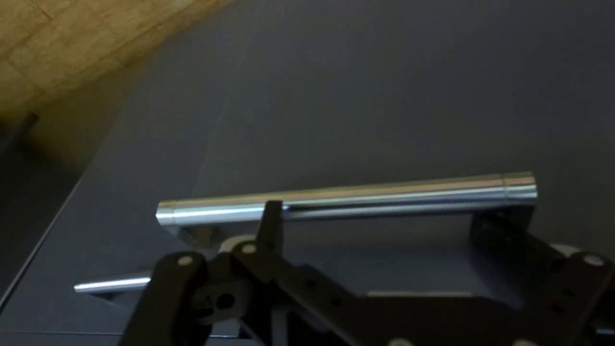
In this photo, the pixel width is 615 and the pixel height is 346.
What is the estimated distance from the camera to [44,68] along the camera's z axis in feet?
3.642

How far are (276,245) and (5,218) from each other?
0.724 meters

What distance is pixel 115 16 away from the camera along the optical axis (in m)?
0.921

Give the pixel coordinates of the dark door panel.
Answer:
[365,110]

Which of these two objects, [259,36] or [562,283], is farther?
[259,36]

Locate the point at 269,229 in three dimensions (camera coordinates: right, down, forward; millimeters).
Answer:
(-15, 21, 130)

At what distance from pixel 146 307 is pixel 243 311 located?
34mm

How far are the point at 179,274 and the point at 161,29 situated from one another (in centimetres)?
99.7

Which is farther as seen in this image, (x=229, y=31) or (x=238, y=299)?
(x=229, y=31)

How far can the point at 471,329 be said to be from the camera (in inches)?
3.28

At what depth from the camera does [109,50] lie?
101.9cm

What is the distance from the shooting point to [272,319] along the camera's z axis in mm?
99

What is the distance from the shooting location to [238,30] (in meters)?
0.593

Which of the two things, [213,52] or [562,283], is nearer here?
[562,283]

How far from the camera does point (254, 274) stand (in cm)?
10.2

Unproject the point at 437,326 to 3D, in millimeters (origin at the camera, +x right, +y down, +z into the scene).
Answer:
(30, 36, 84)

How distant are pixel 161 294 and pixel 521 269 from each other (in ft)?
0.390

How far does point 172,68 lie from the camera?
2.134 ft
